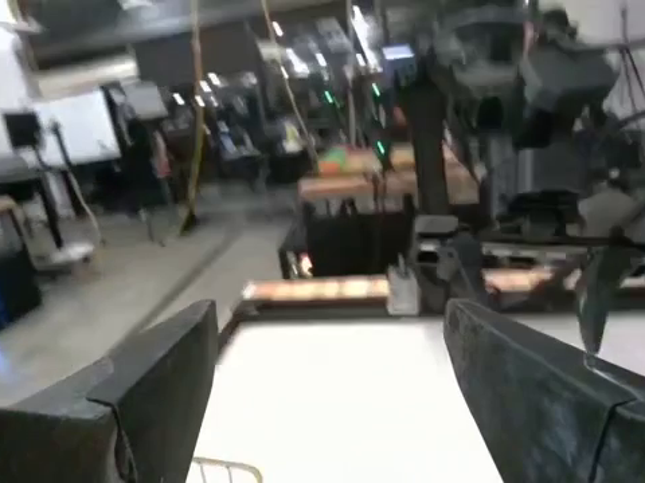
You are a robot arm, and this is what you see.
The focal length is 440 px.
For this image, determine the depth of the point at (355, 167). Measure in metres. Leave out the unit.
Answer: 2.34
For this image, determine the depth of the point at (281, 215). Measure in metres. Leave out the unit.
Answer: 5.24
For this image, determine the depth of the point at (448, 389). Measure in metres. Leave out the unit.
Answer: 0.58
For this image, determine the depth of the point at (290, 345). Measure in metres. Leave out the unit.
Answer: 0.74
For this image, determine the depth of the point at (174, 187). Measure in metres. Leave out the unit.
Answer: 5.00
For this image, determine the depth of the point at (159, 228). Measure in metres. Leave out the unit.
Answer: 5.14
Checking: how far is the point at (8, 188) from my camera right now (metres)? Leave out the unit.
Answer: 3.59
